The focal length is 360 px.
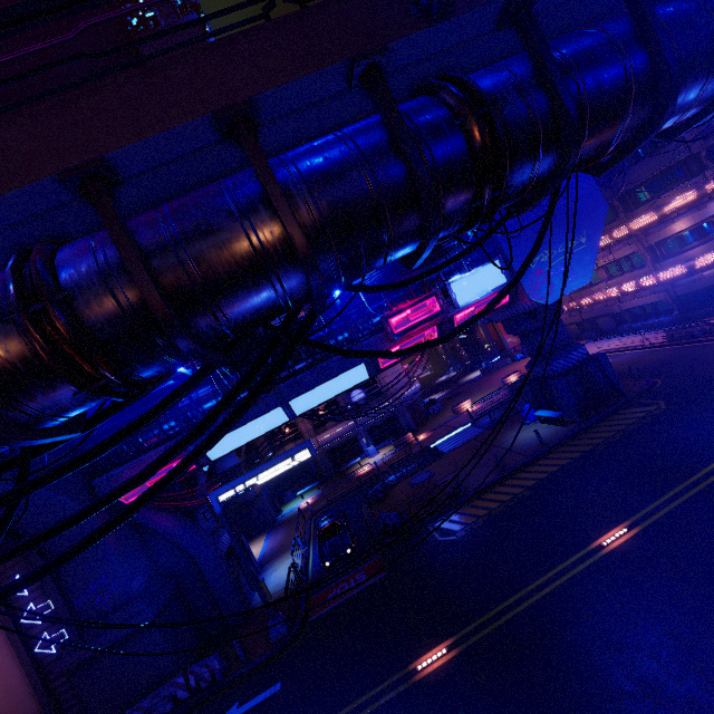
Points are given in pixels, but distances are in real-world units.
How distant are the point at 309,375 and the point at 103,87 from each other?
16.0 meters

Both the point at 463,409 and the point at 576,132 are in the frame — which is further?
the point at 463,409

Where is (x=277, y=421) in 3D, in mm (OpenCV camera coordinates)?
(-4322, 3476, 19344)

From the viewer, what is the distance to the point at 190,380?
16.3 feet

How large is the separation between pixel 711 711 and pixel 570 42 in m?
12.3

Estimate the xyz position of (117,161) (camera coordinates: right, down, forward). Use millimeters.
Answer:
(-2291, -1875, 3418)

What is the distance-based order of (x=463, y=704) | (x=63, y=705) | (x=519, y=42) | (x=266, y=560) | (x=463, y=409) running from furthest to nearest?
(x=463, y=409)
(x=266, y=560)
(x=63, y=705)
(x=463, y=704)
(x=519, y=42)

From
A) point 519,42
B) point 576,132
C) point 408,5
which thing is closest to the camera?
point 408,5

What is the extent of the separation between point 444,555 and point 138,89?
1842 cm

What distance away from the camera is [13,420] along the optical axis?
3.69 meters

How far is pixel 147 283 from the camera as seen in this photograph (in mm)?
3400

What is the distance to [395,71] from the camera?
4.22 metres

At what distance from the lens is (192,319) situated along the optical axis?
150 inches

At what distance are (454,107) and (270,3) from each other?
7.41 feet

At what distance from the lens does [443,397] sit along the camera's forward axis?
49.2 m

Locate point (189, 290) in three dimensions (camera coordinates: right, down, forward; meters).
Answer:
(-1.72, -0.68, 3.67)

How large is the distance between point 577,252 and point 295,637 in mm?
24923

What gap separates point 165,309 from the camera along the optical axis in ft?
11.3

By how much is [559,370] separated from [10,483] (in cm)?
2842

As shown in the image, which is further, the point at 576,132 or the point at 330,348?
the point at 330,348

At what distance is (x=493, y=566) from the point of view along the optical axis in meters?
14.1

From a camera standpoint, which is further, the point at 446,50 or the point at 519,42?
the point at 519,42

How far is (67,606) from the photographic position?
16.2m
